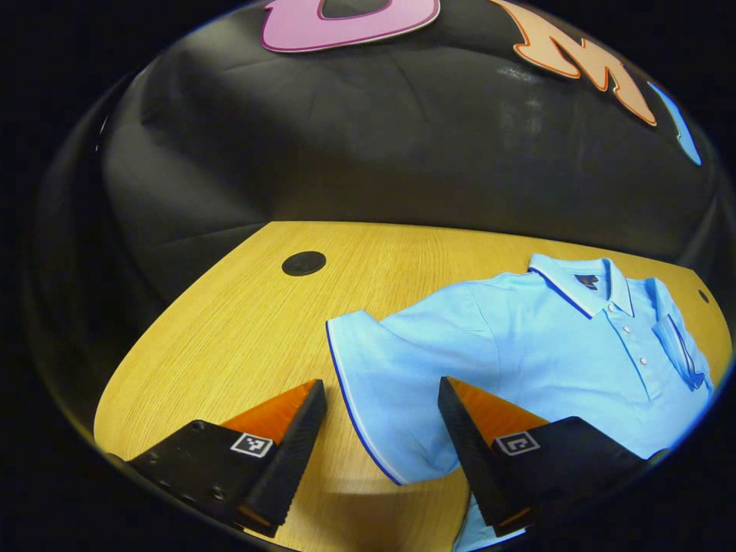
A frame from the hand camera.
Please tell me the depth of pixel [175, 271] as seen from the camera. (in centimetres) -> 43.7
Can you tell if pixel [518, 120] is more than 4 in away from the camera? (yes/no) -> Yes
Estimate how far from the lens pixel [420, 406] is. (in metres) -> 0.128
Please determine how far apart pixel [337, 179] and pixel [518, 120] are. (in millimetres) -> 272
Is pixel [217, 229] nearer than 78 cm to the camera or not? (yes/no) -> Yes
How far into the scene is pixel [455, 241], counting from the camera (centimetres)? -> 31.3
